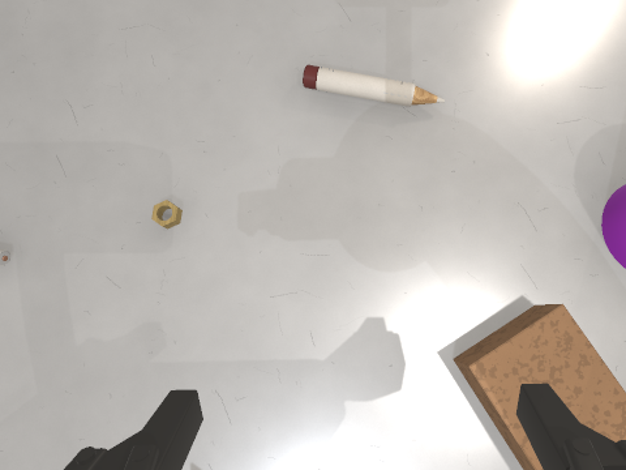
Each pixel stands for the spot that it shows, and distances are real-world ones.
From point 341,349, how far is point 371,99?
17.6cm

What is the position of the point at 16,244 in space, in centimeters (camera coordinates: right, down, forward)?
(-20.1, 0.7, 29.1)

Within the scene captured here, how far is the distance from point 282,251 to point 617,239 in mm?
218

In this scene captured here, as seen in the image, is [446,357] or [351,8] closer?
[446,357]

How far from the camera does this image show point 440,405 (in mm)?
243

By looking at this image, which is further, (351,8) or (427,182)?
(351,8)

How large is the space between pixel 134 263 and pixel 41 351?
0.262 ft

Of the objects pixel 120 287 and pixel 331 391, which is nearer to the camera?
pixel 331 391

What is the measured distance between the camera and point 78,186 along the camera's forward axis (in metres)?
0.295

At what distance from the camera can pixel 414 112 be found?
11.08 inches

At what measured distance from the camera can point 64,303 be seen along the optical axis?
28.0cm

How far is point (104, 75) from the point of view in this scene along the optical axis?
0.311m

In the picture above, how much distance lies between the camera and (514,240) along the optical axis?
0.257 metres

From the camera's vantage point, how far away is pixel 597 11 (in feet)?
0.928

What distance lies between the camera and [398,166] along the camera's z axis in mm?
275

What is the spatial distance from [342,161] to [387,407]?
16.6 centimetres

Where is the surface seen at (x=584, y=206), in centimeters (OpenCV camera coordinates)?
(18.7, -1.9, 25.7)
